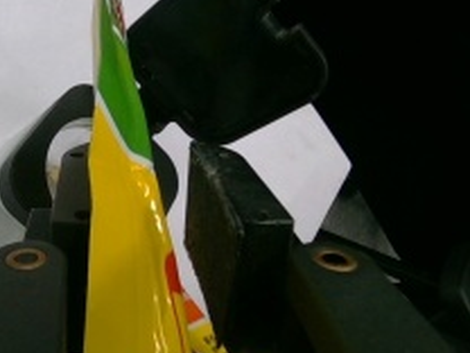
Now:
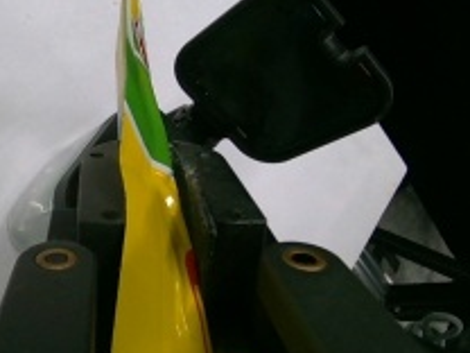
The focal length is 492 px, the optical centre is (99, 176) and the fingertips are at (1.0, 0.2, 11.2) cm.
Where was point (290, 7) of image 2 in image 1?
out of view
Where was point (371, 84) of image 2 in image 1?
[307, 62]
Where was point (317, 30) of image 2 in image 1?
[255, 8]
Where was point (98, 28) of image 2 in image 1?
[47, 19]
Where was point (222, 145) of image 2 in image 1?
[168, 130]
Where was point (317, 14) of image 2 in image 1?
out of view
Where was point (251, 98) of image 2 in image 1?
[197, 79]
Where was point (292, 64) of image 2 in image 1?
[233, 43]
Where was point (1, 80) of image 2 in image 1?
out of view
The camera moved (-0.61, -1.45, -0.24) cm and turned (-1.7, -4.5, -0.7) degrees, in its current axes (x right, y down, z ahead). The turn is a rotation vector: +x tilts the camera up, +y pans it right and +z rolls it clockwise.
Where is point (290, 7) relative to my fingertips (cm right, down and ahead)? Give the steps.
Same point in image 1: out of view, so can't triangulate
Depth by eye: about 18.4 cm
Right of the camera = (x - centre x) * depth / focal length = (290 - 99) * 18.4 / 492 = 7.1 cm
Down from the camera = (y - centre y) * depth / focal length = (7 - 176) * 18.4 / 492 = -6.3 cm
From the fingertips = (right, down, depth) - fingertips = (7.1, -6.3, 18.4) - (1.0, 0.2, 11.2) = (6.1, -6.5, 7.2) cm
Between the fingers? no
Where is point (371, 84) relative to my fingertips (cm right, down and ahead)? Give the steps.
Same point in image 1: (307, 62)
Lens distortion: small
Corrected for the turn = (307, 62) rotated by (1.7, 4.5, 0.7) degrees = (358, 45)
Parallax in y = 45 - 84 = -39 px
Pixels from centre = 45 - 176 = -131 px
Depth = (focal length * move down - pixels from centre * move ahead) / parallax = (492 * (-1.45) - (-131) * (-0.24)) / (-39) = (-713.4 - 31.44) / (-39) = -744.84 / (-39) = 19.1 cm
Right of the camera = (x - centre x) * depth / focal length = (371 - 99) * 19.1 / 492 = 10.6 cm
Down from the camera = (y - centre y) * depth / focal length = (84 - 176) * 19.1 / 492 = -3.6 cm
From the fingertips = (right, down, depth) - fingertips = (10.6, -3.6, 19.1) - (1.0, 0.2, 11.2) = (9.6, -3.8, 7.9) cm
Between the fingers? no
